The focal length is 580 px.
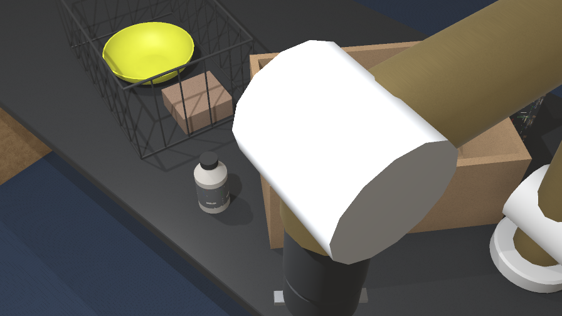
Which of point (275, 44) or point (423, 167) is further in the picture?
point (275, 44)

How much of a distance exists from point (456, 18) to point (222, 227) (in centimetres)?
204.5

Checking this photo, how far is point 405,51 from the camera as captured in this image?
410mm

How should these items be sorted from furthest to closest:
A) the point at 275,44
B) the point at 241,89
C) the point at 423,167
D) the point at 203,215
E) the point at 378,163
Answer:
the point at 275,44 > the point at 241,89 > the point at 203,215 > the point at 423,167 > the point at 378,163

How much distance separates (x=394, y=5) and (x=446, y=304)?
6.802 feet

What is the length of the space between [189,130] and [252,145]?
2.508 ft

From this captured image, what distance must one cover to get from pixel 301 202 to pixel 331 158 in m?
0.039

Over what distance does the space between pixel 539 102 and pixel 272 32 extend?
61.0 cm

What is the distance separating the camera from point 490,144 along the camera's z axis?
98.9cm

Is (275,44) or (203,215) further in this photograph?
(275,44)

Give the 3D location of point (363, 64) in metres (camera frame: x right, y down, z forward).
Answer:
(0.152, -0.172, 1.078)

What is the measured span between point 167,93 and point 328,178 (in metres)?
0.868

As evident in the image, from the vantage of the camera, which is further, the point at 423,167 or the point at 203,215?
the point at 203,215

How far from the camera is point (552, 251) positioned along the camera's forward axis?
846mm

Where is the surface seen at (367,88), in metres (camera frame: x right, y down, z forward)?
(0.055, -0.044, 0.370)

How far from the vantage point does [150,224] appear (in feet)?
3.310

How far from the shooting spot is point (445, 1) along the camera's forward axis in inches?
108.78

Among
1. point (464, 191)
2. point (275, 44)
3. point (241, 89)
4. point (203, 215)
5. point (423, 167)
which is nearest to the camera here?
point (423, 167)

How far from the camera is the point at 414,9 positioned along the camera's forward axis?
2722 millimetres

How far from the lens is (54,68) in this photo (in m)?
1.276

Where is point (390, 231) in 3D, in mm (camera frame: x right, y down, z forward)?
(74, 50, 395)

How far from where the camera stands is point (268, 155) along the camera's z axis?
0.383 metres

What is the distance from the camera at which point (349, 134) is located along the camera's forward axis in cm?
34.6
